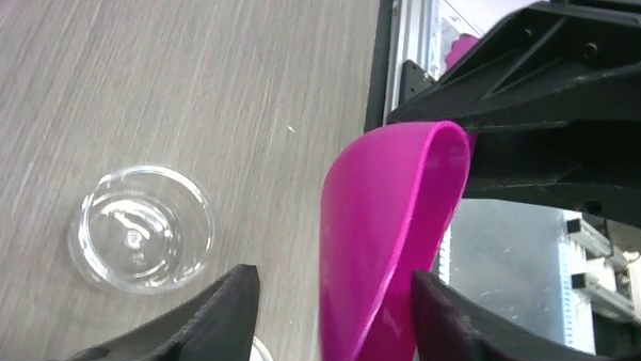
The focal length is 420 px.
Relative to my gripper, is the purple scoop at pixel [395, 186] on the left or the right? I'd say right.
Camera-to-purple scoop at pixel [395, 186] range? It's roughly 126 millimeters from the lens.
